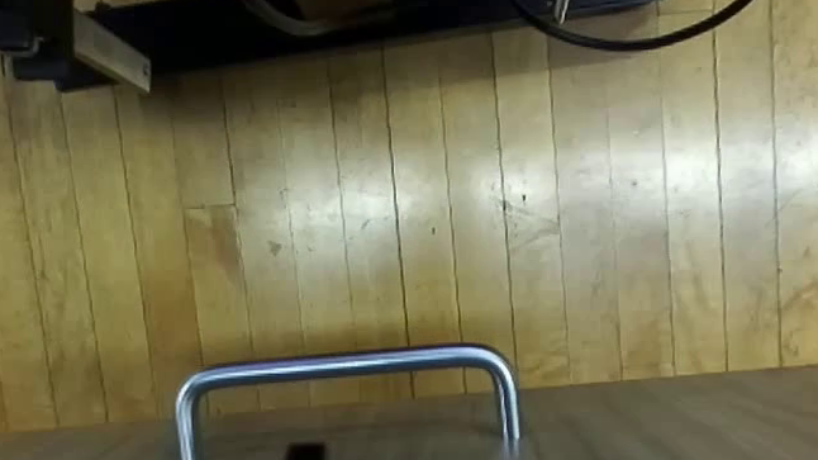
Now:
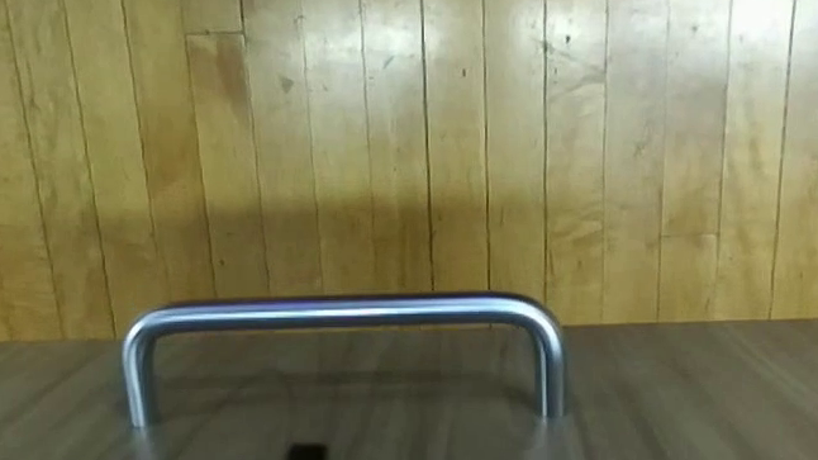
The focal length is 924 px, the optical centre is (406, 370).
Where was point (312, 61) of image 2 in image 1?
[297, 226]
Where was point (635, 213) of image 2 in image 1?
[596, 347]
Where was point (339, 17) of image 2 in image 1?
[320, 187]
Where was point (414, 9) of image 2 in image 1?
[386, 178]
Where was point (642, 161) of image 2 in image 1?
[599, 300]
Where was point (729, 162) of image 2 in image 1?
[677, 297]
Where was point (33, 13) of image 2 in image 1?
[45, 197]
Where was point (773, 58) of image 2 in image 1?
[705, 206]
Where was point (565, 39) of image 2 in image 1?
[521, 198]
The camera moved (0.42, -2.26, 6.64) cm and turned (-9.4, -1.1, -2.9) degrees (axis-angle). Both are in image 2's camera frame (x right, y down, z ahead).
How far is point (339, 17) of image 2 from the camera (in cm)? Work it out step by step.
In image 1: (320, 187)
Lens distortion: small
Corrected for the turn = (320, 187) rotated by (9.4, 1.1, 2.9) degrees = (348, 19)
Parallax in x = 348 − 339 = 9 px, too small to triangulate
Estimated depth ≈ 89.0 cm
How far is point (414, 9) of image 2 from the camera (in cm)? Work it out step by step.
In image 1: (386, 178)
Lens distortion: small
Corrected for the turn = (386, 178) rotated by (9.4, 1.1, 2.9) degrees = (417, 12)
Parallax in x = 417 − 414 = 3 px, too small to triangulate
Estimated depth ≈ 88.5 cm
